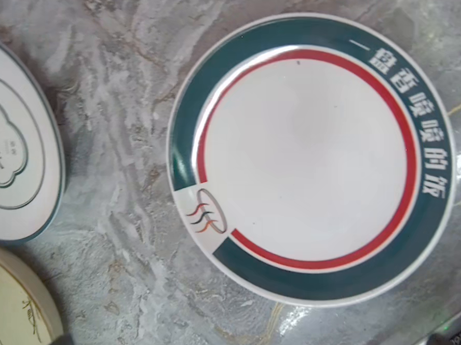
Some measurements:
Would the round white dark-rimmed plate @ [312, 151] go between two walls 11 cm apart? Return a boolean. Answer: False
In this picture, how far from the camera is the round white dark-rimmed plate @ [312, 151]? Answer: 9.0 in.
